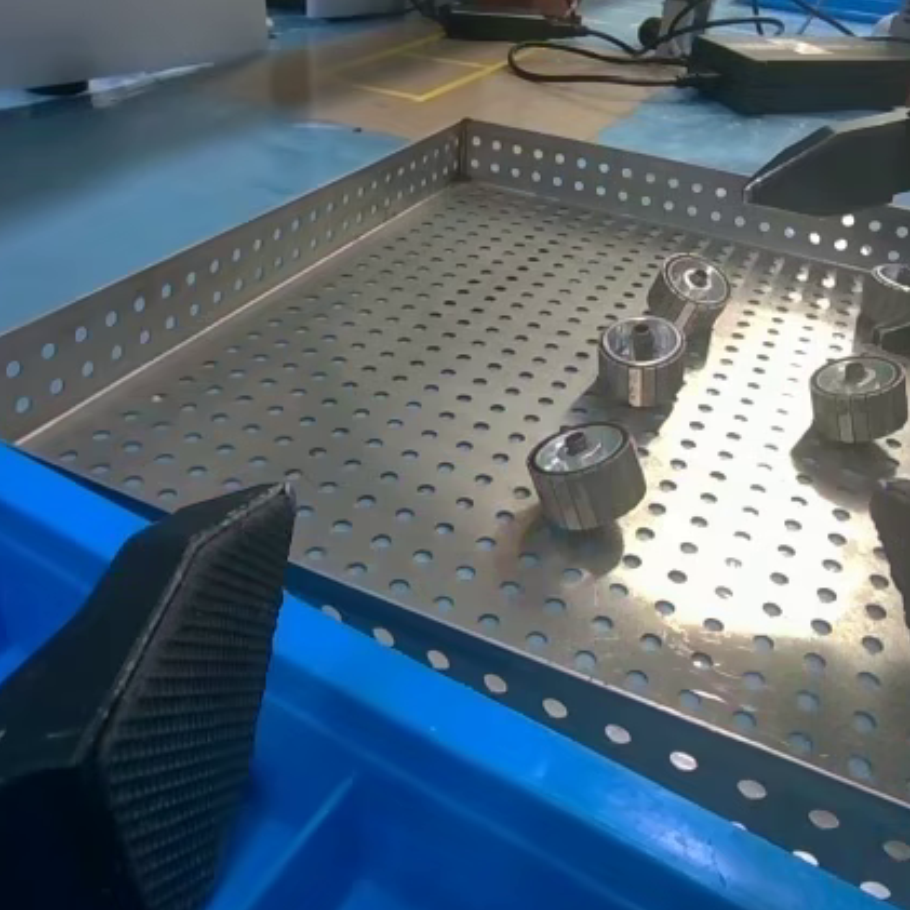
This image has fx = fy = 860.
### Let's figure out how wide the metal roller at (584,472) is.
3.4 cm.

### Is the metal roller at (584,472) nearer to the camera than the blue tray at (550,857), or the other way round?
The blue tray.

